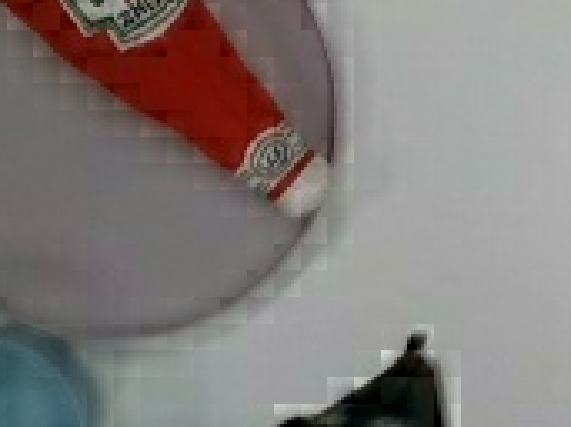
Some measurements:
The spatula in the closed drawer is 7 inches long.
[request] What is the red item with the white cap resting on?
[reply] A round greyish plate
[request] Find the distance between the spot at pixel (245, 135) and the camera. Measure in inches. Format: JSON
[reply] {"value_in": 21.5}
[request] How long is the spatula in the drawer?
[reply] 7 inches
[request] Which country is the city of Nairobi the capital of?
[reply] Nairobi is the capital of Kenya.
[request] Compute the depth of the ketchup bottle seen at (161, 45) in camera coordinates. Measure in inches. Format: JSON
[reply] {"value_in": 21.2}
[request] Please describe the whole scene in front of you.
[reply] A pale, plain surface fills most of the view, with a round greyish plate at the upper left holding a red bottle with a white cap. Part of a rounded blue object shows at the lower left, and a dark, pointed object pokes in from the bottom edge. The image is blurry and blocky.
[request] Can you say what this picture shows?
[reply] It shows a blurry view of a red Heinz ketchup bottle on a round greyish plate, with part of a blue object and a dark pointed object near the bottom edge.
